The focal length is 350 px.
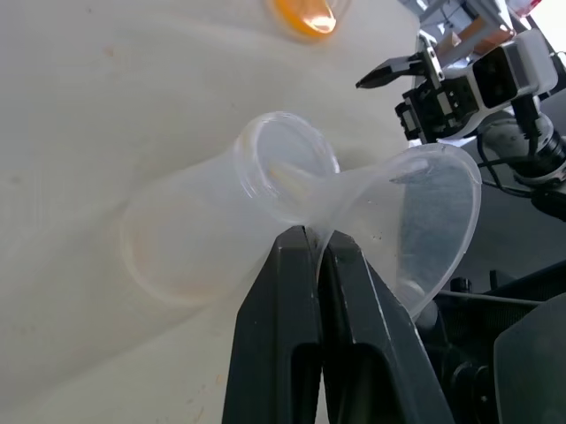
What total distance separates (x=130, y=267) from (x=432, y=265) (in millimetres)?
168

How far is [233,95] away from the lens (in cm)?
30.5

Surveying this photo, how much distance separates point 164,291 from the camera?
0.214 m

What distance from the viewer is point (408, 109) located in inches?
13.46

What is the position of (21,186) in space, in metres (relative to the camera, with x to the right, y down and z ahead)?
(-0.146, -0.015, 0.192)

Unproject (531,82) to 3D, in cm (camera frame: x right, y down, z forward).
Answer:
(19.5, -10.2, 26.7)

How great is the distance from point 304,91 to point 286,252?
12.72 inches

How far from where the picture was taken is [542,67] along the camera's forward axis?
266 millimetres

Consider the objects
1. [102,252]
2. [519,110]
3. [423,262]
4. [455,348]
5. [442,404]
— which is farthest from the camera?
[455,348]

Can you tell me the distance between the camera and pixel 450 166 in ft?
0.340

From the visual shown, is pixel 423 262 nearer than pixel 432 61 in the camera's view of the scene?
Yes

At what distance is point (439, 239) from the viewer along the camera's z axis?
4.75 inches

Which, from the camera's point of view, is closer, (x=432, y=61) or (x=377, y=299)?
(x=377, y=299)

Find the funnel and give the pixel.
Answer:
[416, 216]

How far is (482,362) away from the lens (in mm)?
437

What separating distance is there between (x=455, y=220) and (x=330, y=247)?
0.202 feet

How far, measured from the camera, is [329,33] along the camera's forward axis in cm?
42.8

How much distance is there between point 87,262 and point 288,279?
0.171 m
